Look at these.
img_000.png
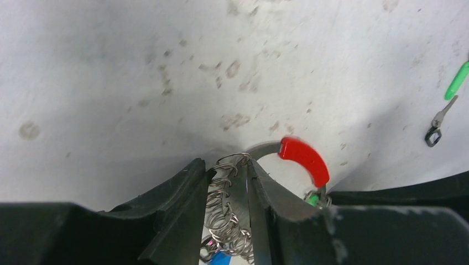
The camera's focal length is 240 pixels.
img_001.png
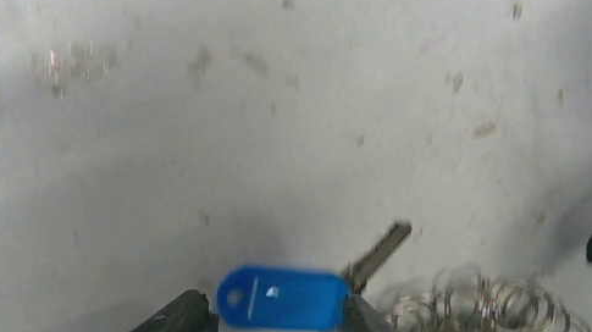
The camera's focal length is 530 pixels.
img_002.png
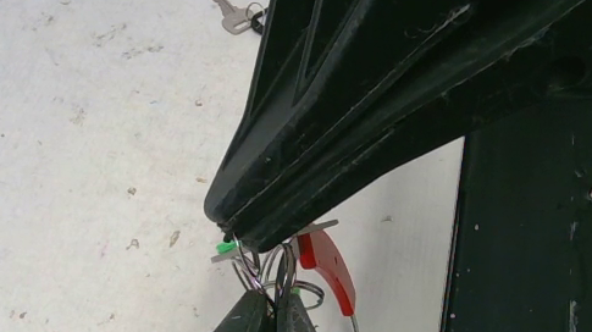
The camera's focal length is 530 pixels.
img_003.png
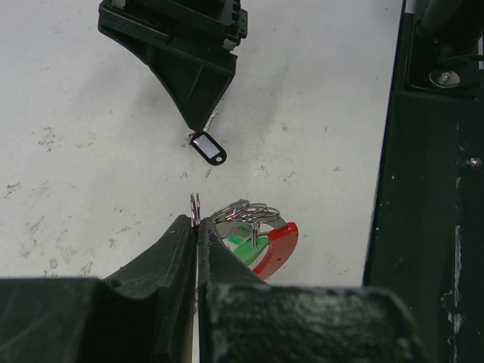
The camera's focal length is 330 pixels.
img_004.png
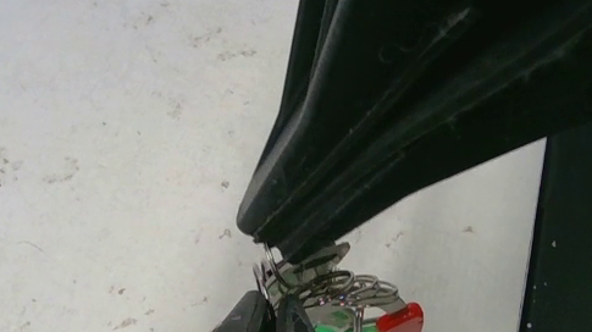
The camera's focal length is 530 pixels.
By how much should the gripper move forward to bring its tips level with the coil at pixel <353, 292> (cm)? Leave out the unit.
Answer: 1.3
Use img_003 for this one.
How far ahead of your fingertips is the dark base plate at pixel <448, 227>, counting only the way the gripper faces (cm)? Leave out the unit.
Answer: 6.8
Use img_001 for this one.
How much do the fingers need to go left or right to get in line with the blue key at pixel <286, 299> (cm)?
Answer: 0.3 to the right
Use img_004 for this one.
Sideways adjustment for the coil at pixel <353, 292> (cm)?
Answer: 2.4 to the right
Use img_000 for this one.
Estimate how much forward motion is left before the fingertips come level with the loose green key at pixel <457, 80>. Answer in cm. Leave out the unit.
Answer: 16.0
